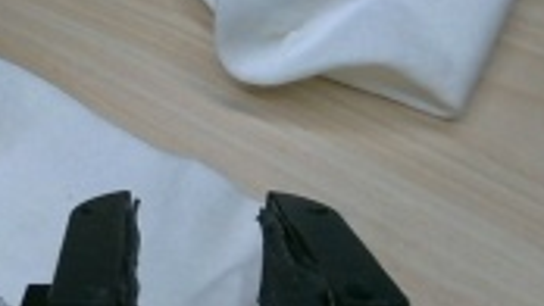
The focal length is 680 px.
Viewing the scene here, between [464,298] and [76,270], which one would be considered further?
[464,298]

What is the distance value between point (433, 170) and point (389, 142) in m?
0.014

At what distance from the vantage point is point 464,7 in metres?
0.206

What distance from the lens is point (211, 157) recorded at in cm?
18.9

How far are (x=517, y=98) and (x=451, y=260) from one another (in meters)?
0.057

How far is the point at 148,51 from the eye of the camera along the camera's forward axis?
0.710 feet

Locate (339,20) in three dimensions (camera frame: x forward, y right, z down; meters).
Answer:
(0.200, 0.017, -0.037)

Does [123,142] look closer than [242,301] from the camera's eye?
No

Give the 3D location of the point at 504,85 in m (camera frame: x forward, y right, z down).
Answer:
(0.204, 0.062, -0.018)

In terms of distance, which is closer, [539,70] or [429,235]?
[429,235]

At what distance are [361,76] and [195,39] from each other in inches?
2.24

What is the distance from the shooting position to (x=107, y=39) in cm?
22.1

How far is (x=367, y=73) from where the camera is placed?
0.192 m

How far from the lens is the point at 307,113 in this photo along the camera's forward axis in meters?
0.198

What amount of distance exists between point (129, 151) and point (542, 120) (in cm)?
11.0

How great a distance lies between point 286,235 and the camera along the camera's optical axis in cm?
9.0

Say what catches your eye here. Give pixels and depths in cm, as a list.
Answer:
- cloth (182, 270): 15.9 cm

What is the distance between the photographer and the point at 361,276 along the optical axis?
7.8 centimetres
